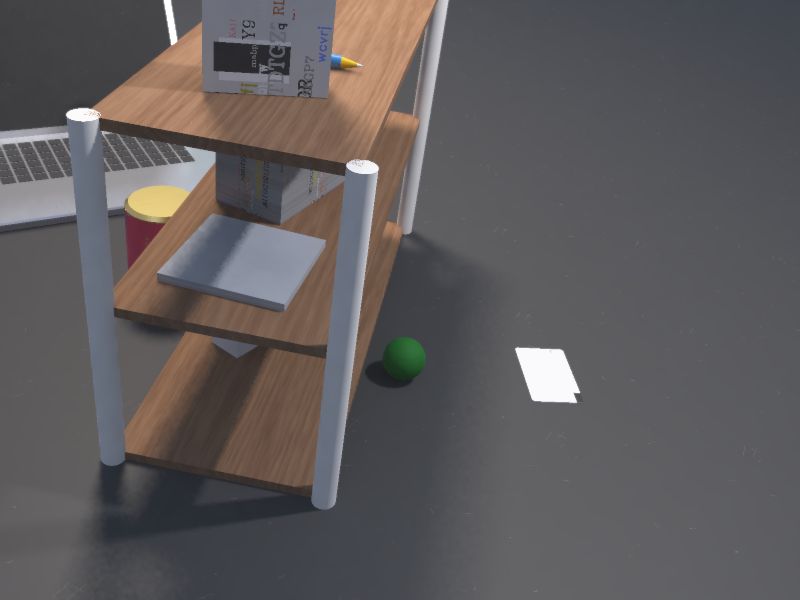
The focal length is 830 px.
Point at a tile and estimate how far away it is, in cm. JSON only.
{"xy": [243, 262], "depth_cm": 67.1}
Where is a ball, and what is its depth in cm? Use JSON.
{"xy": [404, 358], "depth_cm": 80.7}
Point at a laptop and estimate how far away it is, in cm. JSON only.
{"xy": [64, 77], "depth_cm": 115.1}
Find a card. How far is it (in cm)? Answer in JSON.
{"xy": [548, 375], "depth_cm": 87.0}
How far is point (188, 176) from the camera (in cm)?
110.1
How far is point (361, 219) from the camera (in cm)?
53.1
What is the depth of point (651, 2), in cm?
232.0
